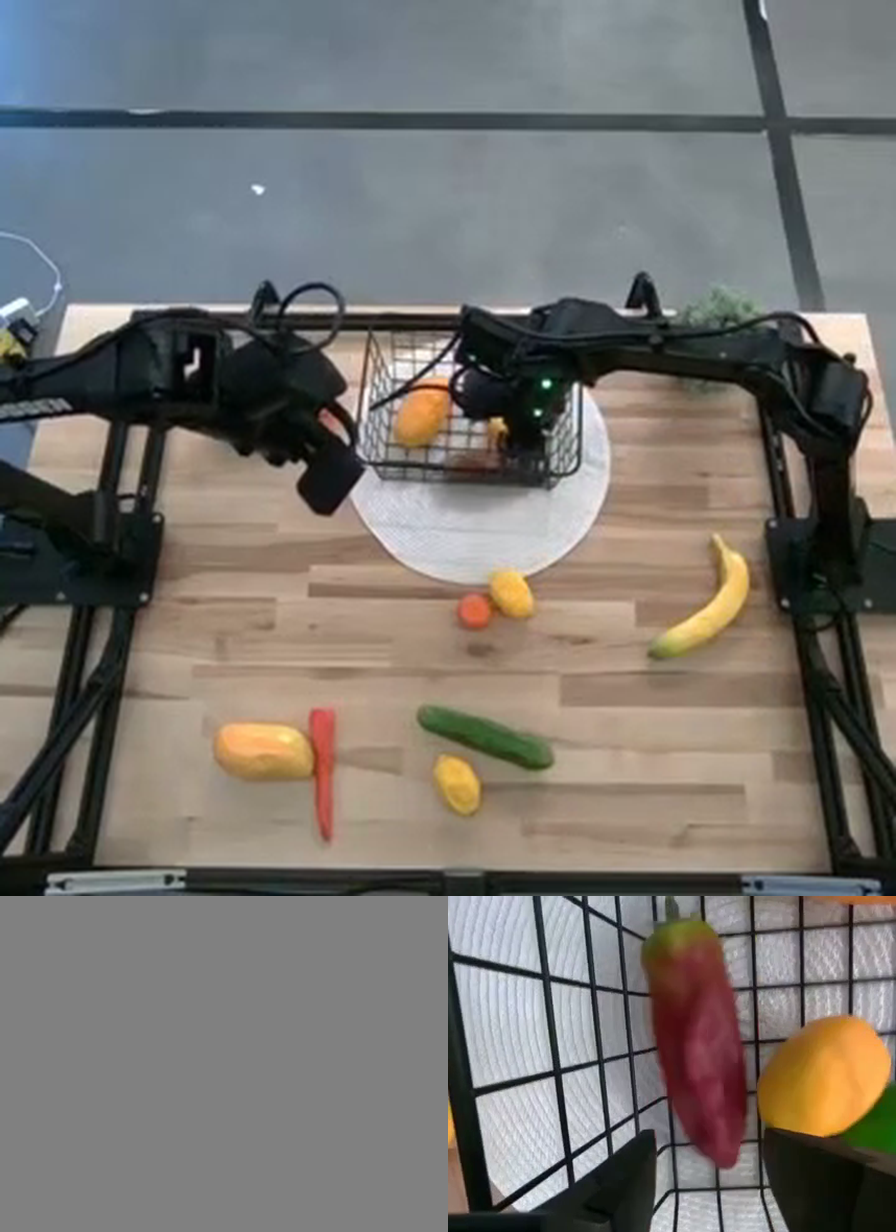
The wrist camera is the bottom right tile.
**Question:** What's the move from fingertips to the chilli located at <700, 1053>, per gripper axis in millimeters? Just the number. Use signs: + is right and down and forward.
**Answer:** -2, -15, +53

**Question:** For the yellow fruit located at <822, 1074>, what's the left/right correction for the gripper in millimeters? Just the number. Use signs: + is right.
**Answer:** +51

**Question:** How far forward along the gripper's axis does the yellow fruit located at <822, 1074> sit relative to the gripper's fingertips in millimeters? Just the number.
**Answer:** 44

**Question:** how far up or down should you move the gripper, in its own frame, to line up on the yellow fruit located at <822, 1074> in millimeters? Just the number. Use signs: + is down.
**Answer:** -9

